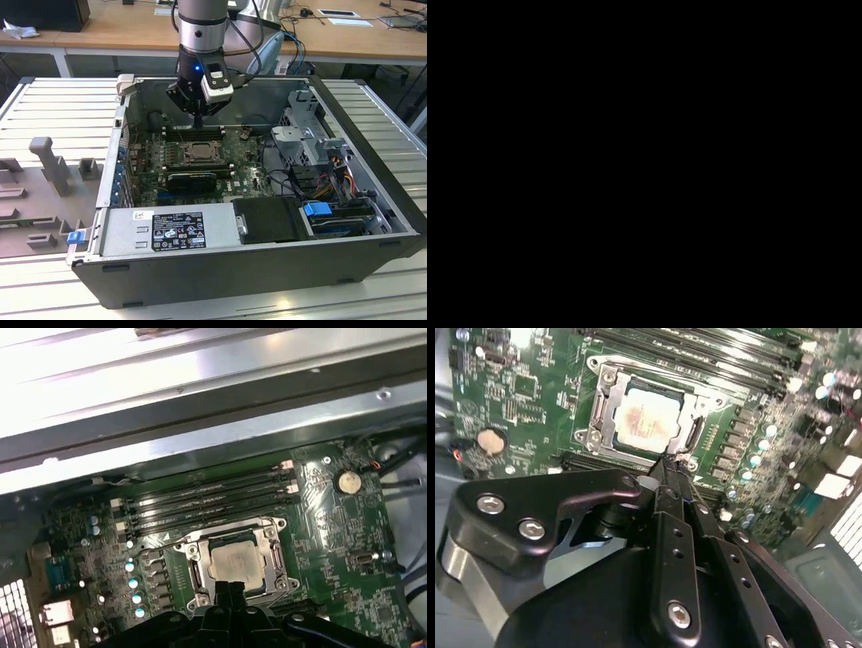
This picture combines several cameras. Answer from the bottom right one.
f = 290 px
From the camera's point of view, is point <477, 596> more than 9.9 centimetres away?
No.
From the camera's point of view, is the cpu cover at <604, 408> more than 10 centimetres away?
Yes.
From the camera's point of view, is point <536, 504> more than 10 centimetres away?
No.
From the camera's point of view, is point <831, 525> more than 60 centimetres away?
No.
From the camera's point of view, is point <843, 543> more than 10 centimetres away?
Yes.
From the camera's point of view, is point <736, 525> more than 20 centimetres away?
Yes.
